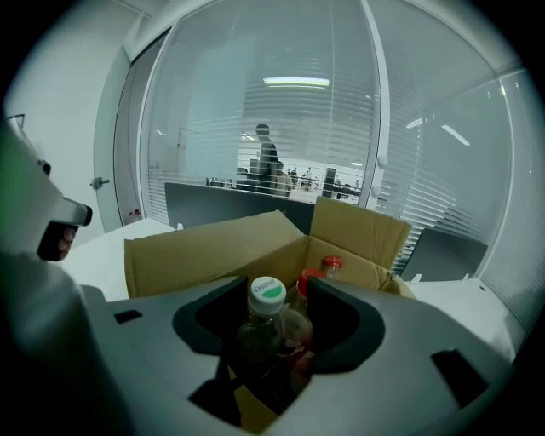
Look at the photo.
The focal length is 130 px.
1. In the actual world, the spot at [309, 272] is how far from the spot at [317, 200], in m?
0.142 metres
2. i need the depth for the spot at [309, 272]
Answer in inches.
5.4 inches
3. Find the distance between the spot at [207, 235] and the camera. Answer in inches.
6.9 inches
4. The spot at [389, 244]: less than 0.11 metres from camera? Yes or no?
no
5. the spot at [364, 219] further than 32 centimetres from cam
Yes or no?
no
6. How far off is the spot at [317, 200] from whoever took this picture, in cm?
23.5 centimetres
